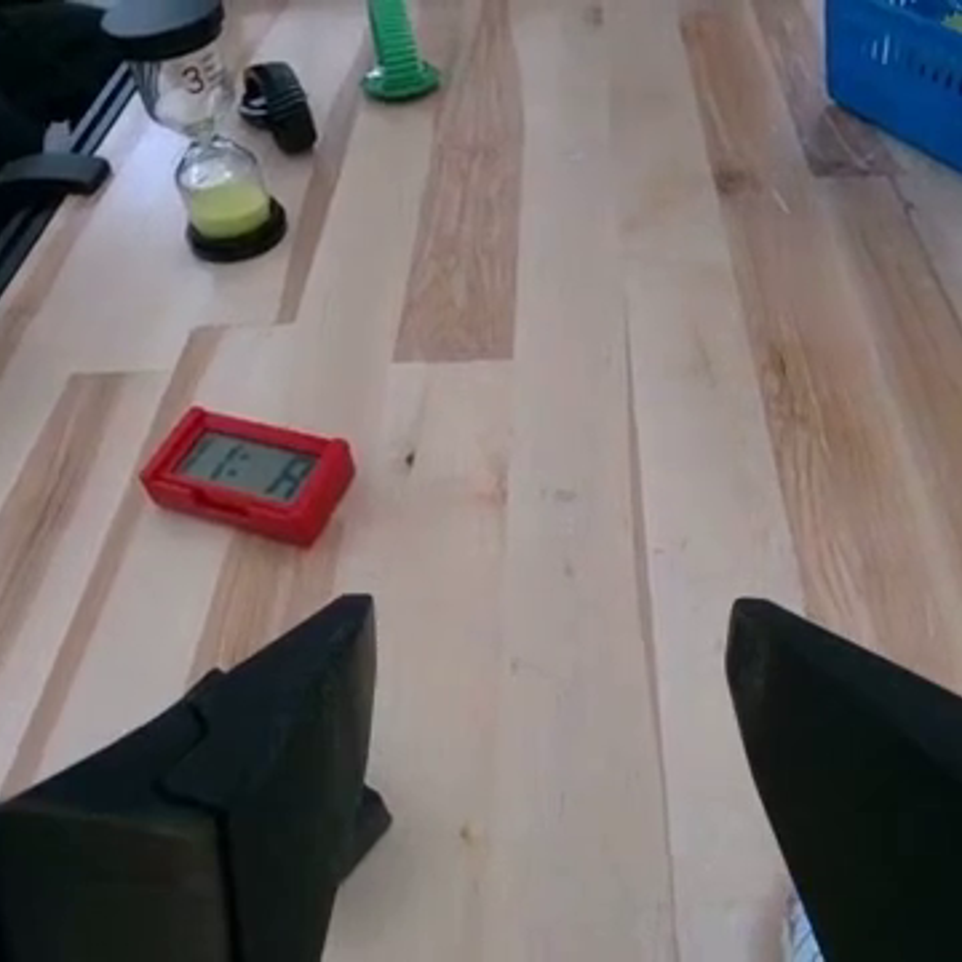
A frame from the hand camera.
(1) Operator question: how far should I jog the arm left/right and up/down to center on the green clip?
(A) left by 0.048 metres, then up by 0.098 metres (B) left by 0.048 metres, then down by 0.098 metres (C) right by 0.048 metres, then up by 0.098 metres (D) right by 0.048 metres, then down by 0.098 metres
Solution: A
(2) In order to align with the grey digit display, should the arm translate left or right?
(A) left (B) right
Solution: A
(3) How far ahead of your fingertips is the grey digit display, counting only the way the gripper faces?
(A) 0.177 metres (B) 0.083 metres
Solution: A
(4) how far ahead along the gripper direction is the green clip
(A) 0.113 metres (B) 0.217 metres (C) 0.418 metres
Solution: C
